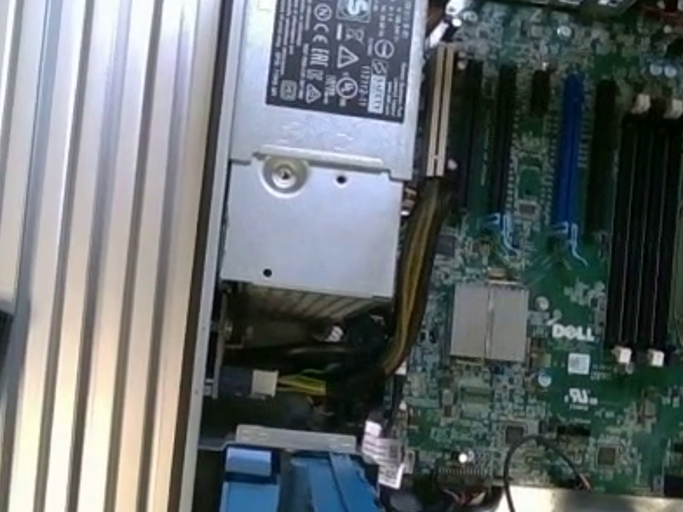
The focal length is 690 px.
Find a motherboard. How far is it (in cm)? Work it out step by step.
Position in the image: (643, 305)
Endpoints: (624, 492), (651, 11)
Apparent span = √((651 - 624)² + (492 - 11)²) = 482 px
Physical span ≈ 28.9 cm
Distance from the camera = focal length · physical span / apparent span = 690 · 28.9 / 482 = 41.4 cm
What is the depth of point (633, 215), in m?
0.40
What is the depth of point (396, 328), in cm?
31.6
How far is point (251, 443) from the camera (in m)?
0.25
